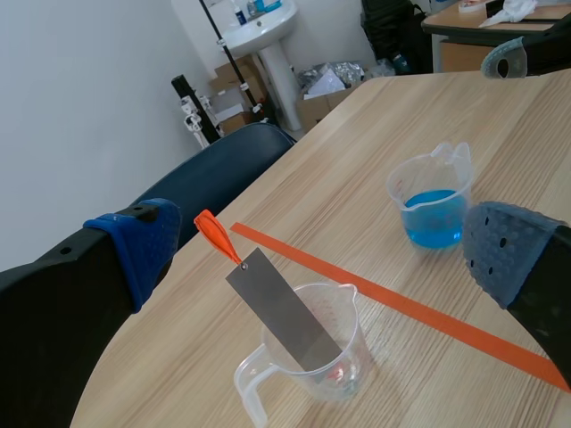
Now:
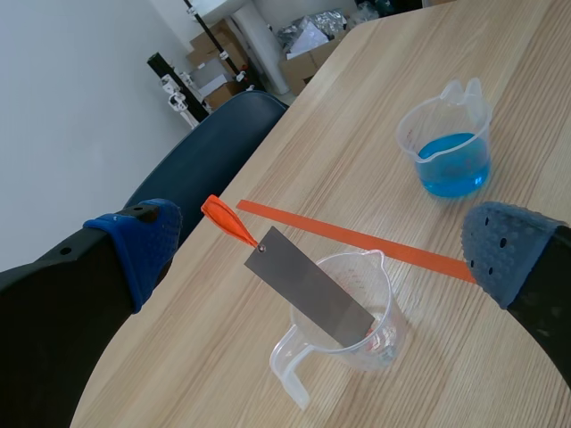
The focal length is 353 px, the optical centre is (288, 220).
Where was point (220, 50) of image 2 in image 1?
[242, 81]
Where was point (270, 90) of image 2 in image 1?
[283, 125]
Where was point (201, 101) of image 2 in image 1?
[215, 125]
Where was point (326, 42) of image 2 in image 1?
[342, 89]
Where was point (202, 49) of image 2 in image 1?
[225, 78]
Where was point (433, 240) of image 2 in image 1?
[408, 285]
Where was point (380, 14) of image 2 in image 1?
[396, 72]
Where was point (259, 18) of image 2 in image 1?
[283, 58]
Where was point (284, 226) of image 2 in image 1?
[271, 253]
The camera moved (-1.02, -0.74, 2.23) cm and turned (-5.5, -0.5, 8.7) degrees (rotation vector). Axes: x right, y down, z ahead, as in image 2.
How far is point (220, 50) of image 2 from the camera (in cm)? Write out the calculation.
In image 1: (242, 81)
Lens distortion: small
Without the rotation = (242, 81) rotated by (5.5, 0.5, -8.7) degrees = (219, 49)
Parallax in x = 219 - 220 = -1 px, too small to triangulate
Depth by eye ≈ 218.4 cm
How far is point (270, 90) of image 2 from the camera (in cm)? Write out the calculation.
In image 1: (283, 125)
Lens distortion: small
Without the rotation = (283, 125) rotated by (5.5, 0.5, -8.7) degrees = (269, 89)
Parallax in x = 269 - 270 = -1 px, too small to triangulate
Depth by eye ≈ 264.9 cm
